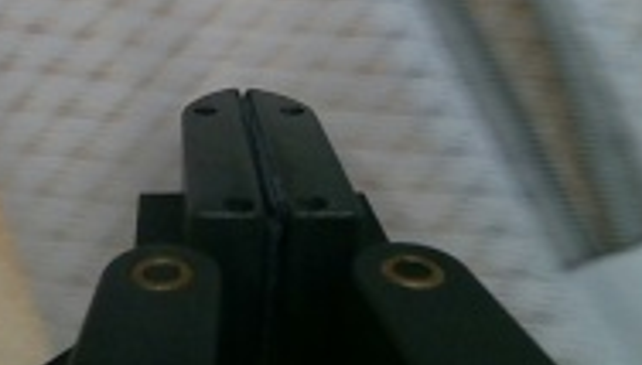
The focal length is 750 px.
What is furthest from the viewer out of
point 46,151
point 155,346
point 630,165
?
point 630,165

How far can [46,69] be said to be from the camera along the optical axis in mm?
114

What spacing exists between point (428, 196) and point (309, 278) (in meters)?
0.049

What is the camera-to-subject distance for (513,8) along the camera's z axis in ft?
0.434

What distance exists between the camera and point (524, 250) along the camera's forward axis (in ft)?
0.417

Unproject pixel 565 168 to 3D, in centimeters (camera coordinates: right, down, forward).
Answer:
(3.9, -0.3, 13.1)

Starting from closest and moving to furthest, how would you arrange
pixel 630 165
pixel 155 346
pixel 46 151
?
pixel 155 346 < pixel 46 151 < pixel 630 165

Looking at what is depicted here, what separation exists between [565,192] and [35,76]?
0.288 ft

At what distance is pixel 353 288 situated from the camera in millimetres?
75

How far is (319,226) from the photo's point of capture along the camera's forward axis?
7.8 centimetres

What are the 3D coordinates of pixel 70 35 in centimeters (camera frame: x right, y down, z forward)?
(-4.1, -2.4, 11.5)

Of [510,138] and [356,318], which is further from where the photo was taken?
[510,138]

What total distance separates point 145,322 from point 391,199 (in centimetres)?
6.5

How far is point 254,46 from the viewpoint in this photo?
0.397 feet

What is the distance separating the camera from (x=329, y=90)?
0.402 feet

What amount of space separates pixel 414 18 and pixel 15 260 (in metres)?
0.075

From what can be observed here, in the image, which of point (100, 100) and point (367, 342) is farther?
point (100, 100)

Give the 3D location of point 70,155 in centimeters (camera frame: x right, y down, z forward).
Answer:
(-4.0, -0.4, 11.3)

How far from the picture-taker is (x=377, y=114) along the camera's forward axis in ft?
0.404

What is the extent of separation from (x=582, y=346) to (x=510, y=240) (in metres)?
0.019

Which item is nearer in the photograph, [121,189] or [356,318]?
[356,318]

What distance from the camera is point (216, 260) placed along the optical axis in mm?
78
